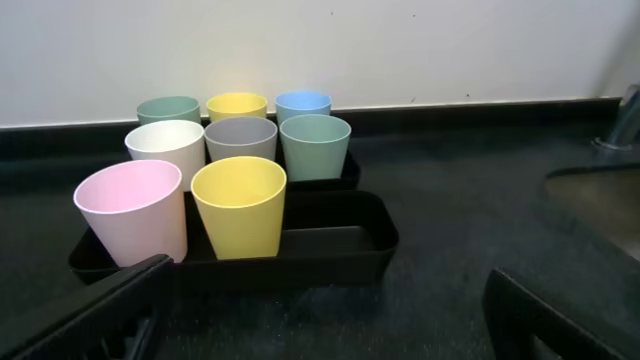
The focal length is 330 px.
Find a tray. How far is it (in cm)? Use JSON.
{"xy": [338, 240], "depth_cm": 32.8}
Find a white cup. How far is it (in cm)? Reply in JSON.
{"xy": [167, 140], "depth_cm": 36.1}
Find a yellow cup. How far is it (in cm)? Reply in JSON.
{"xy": [238, 184], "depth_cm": 28.9}
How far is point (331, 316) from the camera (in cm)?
25.5
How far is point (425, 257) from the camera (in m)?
0.311
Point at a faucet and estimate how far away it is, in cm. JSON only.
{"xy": [618, 141], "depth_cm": 50.3}
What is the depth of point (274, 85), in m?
0.470
